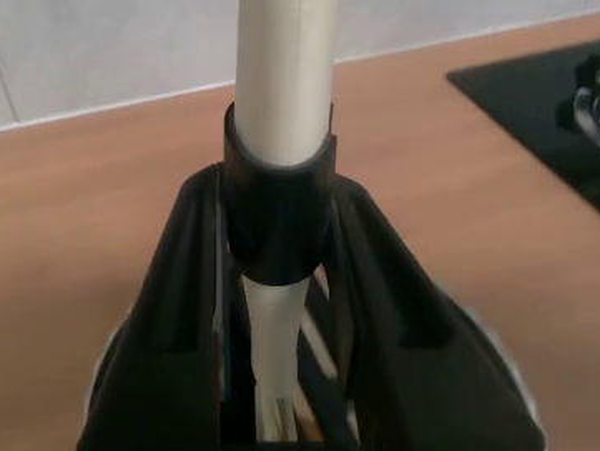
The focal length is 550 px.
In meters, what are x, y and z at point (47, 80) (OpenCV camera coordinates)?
(-0.280, -0.160, 0.567)

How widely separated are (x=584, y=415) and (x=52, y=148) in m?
0.523

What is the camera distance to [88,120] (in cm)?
57.4

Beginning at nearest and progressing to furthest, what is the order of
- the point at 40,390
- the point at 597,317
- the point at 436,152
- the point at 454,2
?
1. the point at 40,390
2. the point at 597,317
3. the point at 436,152
4. the point at 454,2

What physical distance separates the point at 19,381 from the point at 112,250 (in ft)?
0.436

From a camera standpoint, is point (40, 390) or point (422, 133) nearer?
point (40, 390)

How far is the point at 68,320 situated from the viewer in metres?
0.405

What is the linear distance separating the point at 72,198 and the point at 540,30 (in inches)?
28.37

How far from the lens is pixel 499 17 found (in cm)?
80.7

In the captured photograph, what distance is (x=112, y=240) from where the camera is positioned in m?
0.464

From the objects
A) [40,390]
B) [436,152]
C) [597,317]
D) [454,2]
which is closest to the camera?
[40,390]

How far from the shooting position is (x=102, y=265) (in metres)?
0.444

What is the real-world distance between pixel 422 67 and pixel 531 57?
154 millimetres

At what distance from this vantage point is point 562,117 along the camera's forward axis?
660 mm

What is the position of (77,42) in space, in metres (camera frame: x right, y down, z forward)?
(-0.239, -0.197, 0.553)

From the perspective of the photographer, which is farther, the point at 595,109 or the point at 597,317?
the point at 595,109

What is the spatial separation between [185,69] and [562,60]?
1.632 feet

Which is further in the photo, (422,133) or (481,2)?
(481,2)

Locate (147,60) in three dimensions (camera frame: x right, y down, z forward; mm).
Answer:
(-176, -189, 602)

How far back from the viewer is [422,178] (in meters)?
0.574

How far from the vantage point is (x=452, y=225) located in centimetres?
53.2

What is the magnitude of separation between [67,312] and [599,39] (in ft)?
2.641

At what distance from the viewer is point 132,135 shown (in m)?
0.564
